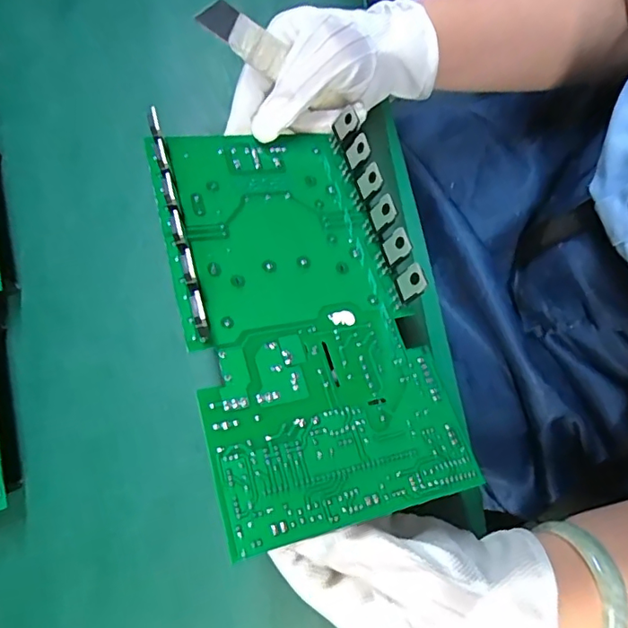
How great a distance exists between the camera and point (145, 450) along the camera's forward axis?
1.060ft

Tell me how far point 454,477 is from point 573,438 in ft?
0.614

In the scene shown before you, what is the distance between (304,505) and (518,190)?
34.5 cm

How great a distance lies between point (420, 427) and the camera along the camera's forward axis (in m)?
0.262

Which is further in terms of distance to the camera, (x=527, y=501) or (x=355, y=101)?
(x=527, y=501)

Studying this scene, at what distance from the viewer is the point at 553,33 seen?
1.232 feet

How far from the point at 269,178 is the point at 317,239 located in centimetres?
4.9

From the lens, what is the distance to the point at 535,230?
436mm

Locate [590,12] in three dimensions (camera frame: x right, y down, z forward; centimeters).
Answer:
(19.8, -21.6, 37.4)

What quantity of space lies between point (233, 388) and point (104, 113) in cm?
25.7

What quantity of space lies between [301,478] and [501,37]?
1.087ft

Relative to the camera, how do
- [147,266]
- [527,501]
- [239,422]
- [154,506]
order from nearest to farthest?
[239,422], [154,506], [147,266], [527,501]

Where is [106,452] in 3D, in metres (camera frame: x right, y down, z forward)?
(-0.128, 0.086, 0.324)

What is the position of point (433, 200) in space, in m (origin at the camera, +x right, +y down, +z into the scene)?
(0.096, -0.091, 0.422)

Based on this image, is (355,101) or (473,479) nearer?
(473,479)

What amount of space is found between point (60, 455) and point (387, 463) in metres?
0.206

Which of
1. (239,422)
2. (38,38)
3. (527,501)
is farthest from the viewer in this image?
(527,501)

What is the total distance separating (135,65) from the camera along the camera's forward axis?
0.389 metres

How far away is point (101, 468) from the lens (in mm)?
322

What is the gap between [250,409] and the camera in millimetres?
245

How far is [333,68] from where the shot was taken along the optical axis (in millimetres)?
312

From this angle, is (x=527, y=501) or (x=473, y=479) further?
(x=527, y=501)

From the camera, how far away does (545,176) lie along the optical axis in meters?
0.450
